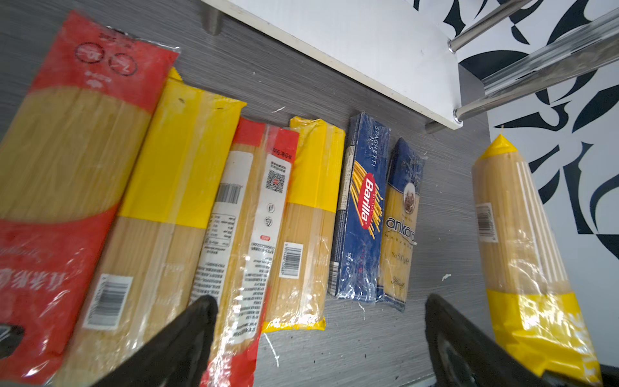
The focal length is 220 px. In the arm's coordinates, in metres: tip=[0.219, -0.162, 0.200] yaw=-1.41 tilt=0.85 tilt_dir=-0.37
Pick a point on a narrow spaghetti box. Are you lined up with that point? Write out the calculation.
Narrow spaghetti box: pixel (355, 252)
Spot straight below the gripper: (239, 272)
Offset right in the image ≈ 0.156 m
Offset up in the image ≈ 0.015 m
Image right, in the arm's axes = (cos(yaw), sin(yaw)) = (cos(-1.41), sin(-1.41)) = (0.160, -0.987)
Image up, in the arm's axes = (-sin(yaw), cos(yaw)) = (0.987, 0.160)
Move = offset right · image right + offset up · image up = 0.156 · (0.160, -0.987) + 0.015 · (0.987, 0.160) = (0.040, -0.152) m
Goal = tip + move = (0.219, -0.162) + (0.040, -0.152) = (0.259, -0.314) m
Length of the move = √(0.040² + (-0.152)²) = 0.157 m
Lined up (within 0.02 m)? 0.157 ≥ 0.02, so no
